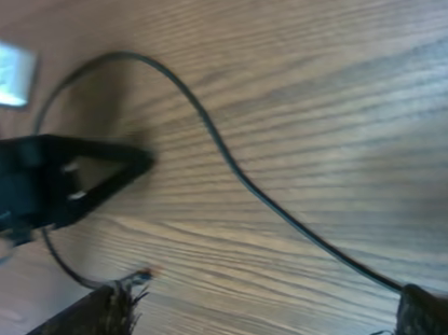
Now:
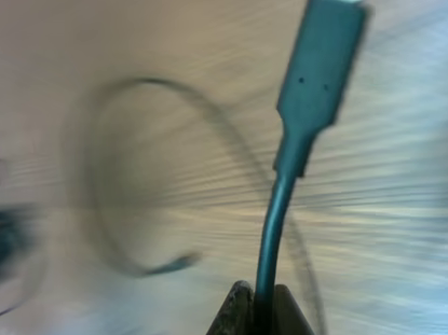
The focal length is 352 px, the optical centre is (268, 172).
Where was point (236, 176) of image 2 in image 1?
[204, 192]
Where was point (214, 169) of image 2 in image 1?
[180, 181]
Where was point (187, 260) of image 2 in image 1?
[139, 276]
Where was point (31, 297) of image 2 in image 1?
out of view
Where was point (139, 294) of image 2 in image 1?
hidden
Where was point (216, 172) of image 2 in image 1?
[182, 185]
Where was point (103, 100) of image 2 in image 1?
[61, 90]
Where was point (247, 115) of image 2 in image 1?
[223, 127]
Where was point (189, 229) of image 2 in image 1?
[145, 244]
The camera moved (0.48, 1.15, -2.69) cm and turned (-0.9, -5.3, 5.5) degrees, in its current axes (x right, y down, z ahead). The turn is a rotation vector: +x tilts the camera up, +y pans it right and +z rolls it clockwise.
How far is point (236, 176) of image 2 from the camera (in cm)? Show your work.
Match in image 1: (204, 192)
Lens distortion: small
Without the rotation = (204, 192) rotated by (0.9, 5.3, -5.5) degrees = (239, 191)
Shift in y = 191 - 176 = 15 px
Pixels from centre = 191 - 172 = 19 px
Depth = (focal length * move down - pixels from centre * move ahead) / shift = (352 * 1.15 - 19 * (-2.69)) / 15 = (404.8 - (-51.11)) / 15 = 455.91 / 15 = 30.4 cm
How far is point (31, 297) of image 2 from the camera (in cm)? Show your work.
Match in image 1: out of view, so can't triangulate
Estimated depth ~ 67.5 cm
